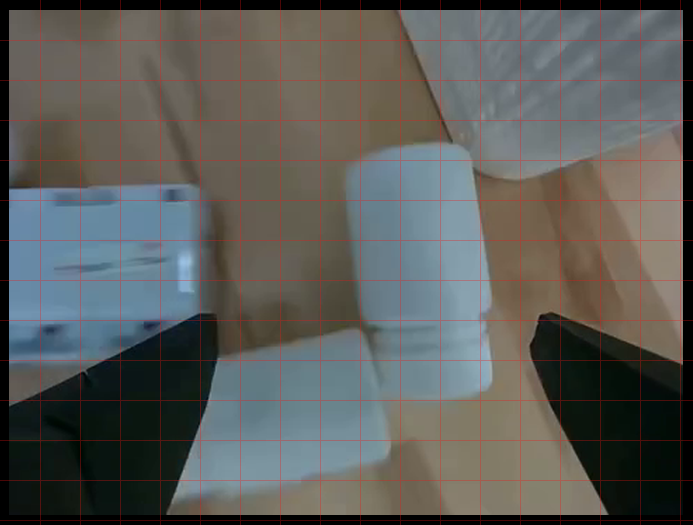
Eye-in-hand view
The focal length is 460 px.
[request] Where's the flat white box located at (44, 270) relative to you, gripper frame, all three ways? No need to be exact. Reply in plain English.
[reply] 0.10 m left, 0.01 m up and 0.03 m forward in the hand's frame.
